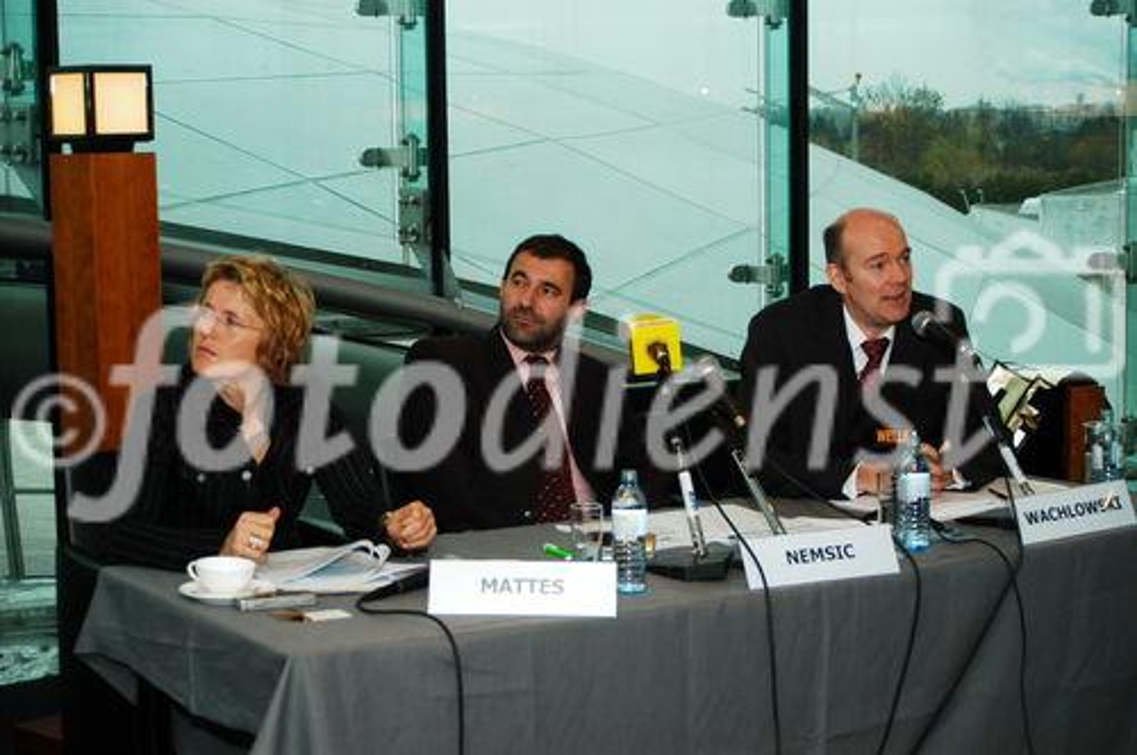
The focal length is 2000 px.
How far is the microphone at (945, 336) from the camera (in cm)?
376.1
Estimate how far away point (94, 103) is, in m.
4.031
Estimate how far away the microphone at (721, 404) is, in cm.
334.4
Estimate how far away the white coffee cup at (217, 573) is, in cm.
313.7
